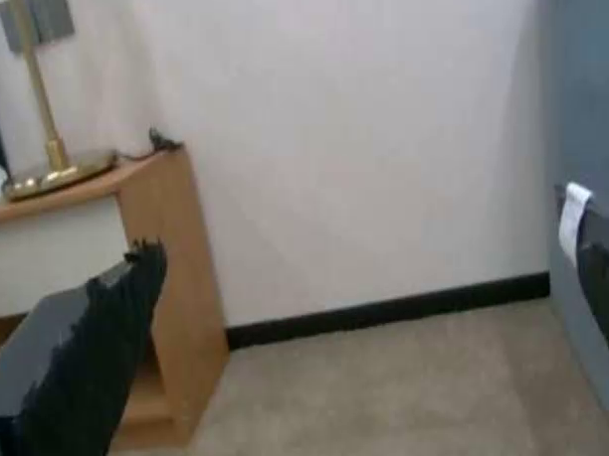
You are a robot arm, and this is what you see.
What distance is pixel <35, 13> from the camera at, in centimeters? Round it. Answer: 121 cm
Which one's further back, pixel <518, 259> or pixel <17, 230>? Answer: Pixel <518, 259>
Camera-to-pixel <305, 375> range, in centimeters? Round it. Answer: 112 cm
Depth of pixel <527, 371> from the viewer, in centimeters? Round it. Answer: 94 cm
